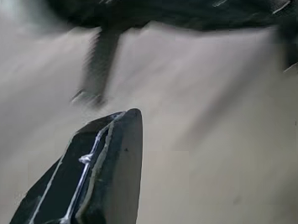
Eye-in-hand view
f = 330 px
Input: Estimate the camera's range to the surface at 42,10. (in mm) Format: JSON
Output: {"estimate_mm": 149}
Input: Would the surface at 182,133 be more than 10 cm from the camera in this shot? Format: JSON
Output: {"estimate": true}
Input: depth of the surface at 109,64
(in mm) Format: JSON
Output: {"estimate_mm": 166}
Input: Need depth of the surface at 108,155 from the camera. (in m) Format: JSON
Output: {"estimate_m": 0.073}
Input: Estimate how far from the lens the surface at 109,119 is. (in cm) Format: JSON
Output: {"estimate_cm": 8.6}
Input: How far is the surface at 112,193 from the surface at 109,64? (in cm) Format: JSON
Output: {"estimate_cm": 10.7}
